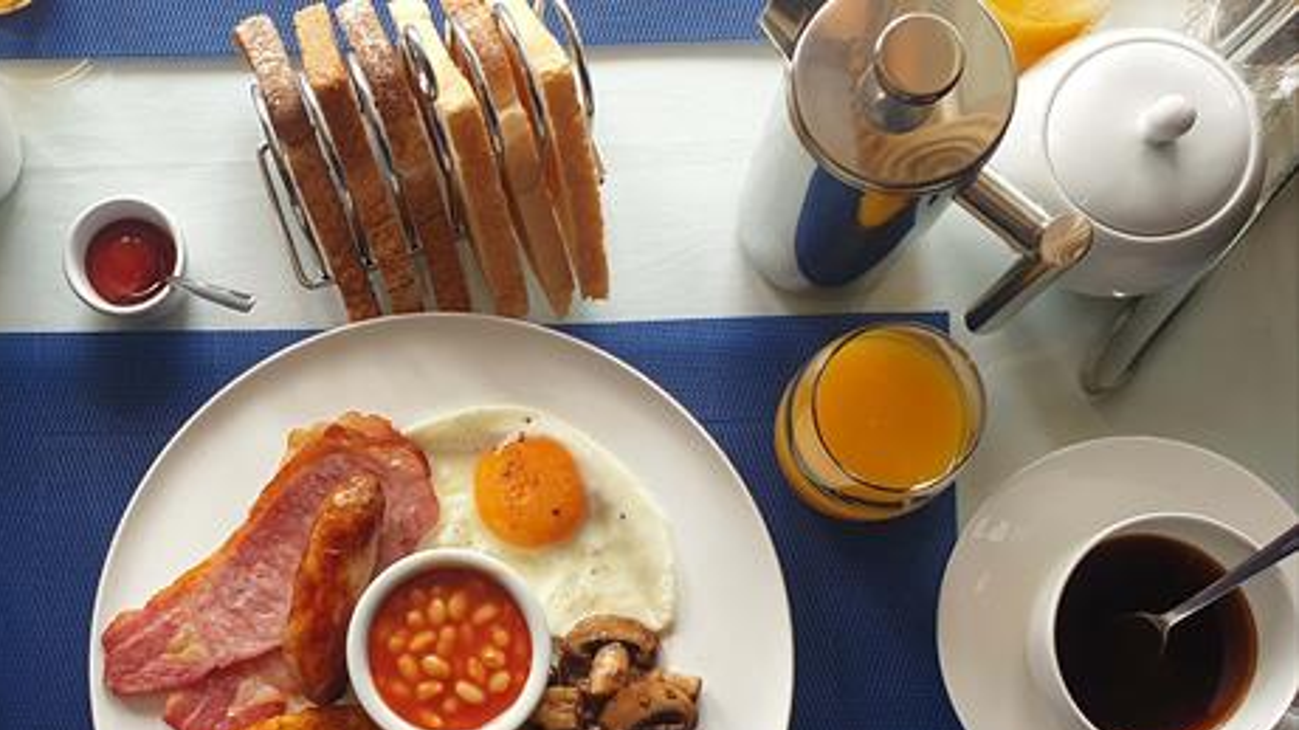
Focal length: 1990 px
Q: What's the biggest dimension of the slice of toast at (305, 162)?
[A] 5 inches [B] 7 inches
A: A
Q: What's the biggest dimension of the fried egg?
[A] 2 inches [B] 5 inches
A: B
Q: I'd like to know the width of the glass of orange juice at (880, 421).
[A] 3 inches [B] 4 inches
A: A
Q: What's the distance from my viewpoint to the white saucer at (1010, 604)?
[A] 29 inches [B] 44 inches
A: A
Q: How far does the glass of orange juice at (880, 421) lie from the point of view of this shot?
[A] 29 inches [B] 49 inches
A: A
